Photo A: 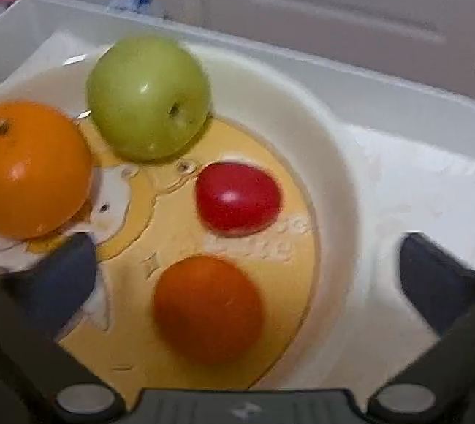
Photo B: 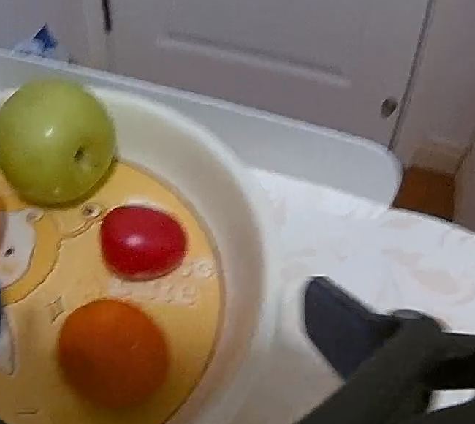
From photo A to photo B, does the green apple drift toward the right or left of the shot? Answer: left
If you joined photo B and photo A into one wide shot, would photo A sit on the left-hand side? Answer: yes
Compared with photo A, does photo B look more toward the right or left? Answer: right
